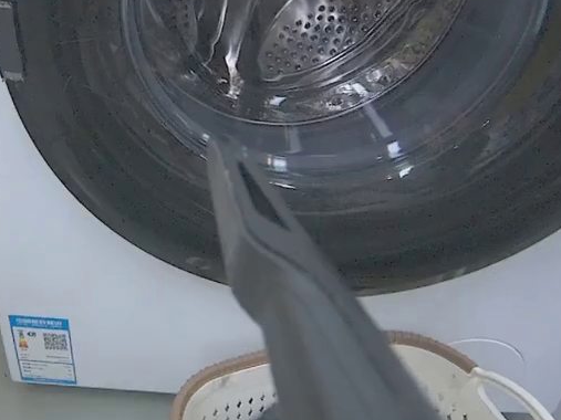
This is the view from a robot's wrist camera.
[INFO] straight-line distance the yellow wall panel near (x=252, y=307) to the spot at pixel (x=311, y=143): not in frame
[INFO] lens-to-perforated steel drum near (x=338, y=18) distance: 47.5cm
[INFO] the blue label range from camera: 60.0cm
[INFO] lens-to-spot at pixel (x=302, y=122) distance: 52.0cm
